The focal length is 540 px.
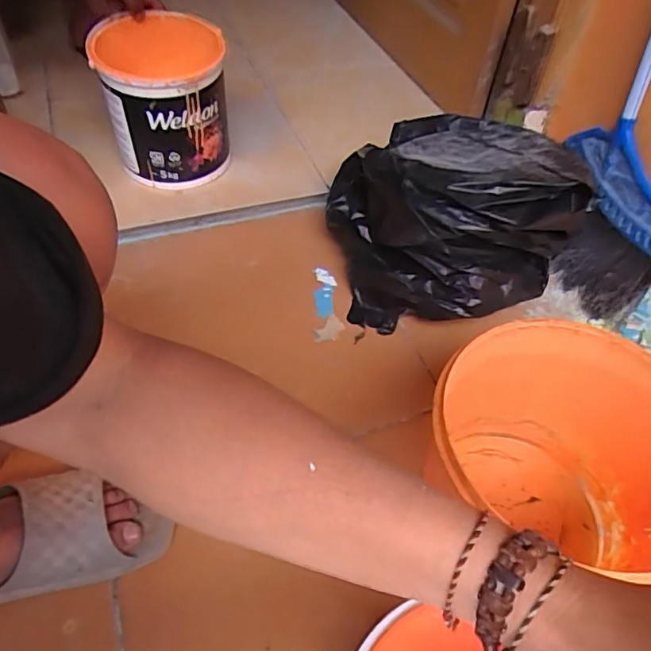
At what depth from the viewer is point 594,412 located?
0.536 m

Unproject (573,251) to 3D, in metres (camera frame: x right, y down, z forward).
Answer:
(0.383, -0.115, 0.839)

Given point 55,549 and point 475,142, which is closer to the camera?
point 55,549

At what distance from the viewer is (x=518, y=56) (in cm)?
91.4

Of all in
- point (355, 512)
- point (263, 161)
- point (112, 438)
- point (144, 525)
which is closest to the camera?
point (355, 512)

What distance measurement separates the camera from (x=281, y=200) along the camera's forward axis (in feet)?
2.792

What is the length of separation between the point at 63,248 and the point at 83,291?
23 millimetres

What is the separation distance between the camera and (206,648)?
0.482 meters

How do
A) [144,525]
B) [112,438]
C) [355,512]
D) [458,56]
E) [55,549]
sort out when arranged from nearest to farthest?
[355,512]
[112,438]
[55,549]
[144,525]
[458,56]

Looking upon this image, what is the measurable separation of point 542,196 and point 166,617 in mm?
586

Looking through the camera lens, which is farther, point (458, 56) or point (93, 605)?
point (458, 56)

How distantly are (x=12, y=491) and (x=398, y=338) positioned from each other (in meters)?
0.454

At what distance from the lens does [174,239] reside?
81.8cm

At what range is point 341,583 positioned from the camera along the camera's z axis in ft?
1.628

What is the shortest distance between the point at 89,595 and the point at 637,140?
0.900 metres

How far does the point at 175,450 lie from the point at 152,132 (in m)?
0.654

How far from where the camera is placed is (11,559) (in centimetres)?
46.1

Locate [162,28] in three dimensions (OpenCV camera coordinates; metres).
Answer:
(-0.261, -0.475, 0.870)

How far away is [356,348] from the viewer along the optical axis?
703mm

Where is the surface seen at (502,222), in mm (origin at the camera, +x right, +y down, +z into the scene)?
(200, -117, 617)

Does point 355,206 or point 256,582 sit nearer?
point 256,582

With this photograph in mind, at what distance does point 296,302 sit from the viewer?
0.756m

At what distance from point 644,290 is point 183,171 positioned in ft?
2.323
